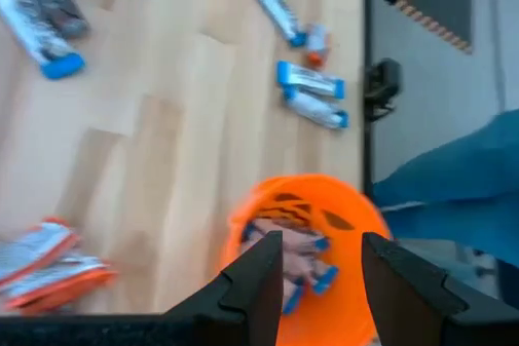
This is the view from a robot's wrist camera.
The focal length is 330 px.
- What horizontal-and-vertical displacement aligns the gripper with the orange basket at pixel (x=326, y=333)? Answer in a sentence.
- Correction is 1.7 cm right and 15.9 cm down.
- how far away is the orange basket from the camera in this shot
Answer in a sentence.
- The camera is 28.5 cm from the orange basket.
